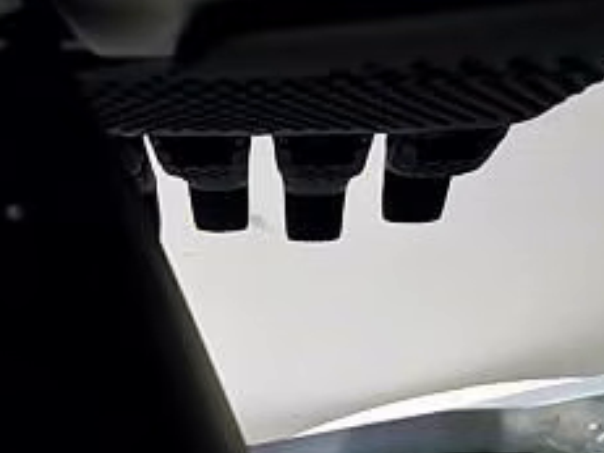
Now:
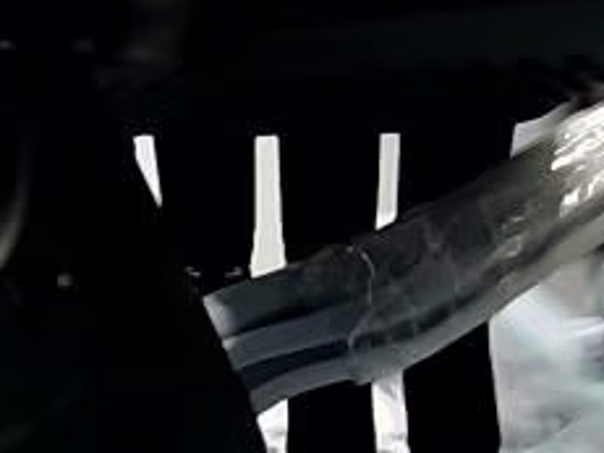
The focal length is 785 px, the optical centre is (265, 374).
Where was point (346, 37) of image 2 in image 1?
on the gripper
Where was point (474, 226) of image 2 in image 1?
moved
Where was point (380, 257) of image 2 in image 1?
moved
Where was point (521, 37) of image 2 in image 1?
on the gripper
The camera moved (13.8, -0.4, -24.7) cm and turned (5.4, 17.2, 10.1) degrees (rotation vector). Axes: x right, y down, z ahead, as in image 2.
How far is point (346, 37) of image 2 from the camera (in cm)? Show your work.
Match in image 1: it moves with the camera, so can't triangulate
Depth by eye ≈ 5.6 cm
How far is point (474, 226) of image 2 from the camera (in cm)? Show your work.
Match in image 1: it moved, so can't triangulate
Depth by eye ≈ 9.8 cm
